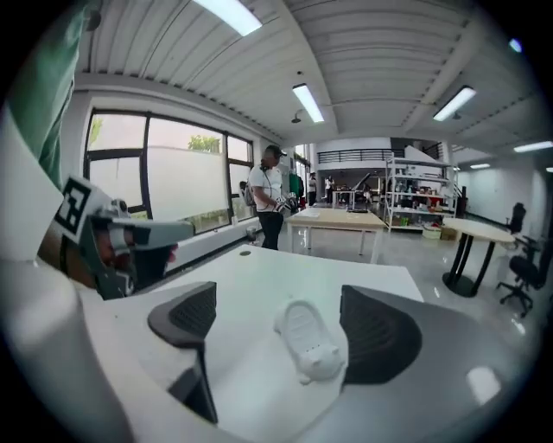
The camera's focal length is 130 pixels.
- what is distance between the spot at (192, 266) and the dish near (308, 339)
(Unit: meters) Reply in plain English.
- About 2.5 m apart.
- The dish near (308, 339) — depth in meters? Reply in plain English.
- Maybe 0.2 m.
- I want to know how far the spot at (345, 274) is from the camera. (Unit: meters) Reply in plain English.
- Close to 0.4 m.
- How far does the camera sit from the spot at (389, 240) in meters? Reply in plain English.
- I'd say 2.2 m.
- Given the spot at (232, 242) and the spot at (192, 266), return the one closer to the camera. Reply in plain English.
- That would be the spot at (192, 266).
